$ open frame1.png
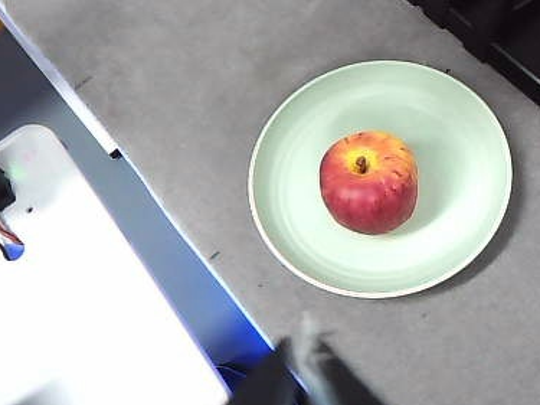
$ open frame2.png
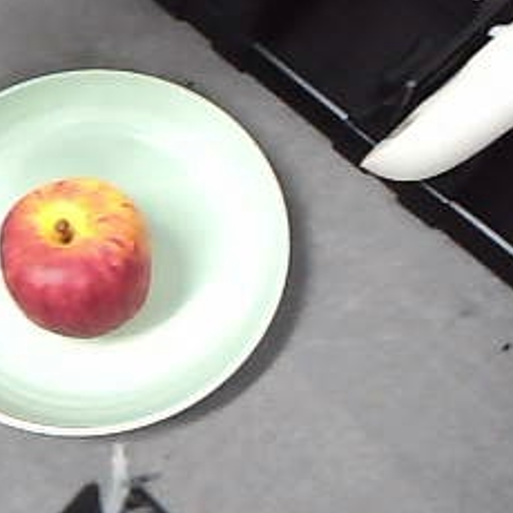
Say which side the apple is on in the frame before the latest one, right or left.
right
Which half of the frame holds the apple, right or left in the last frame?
left
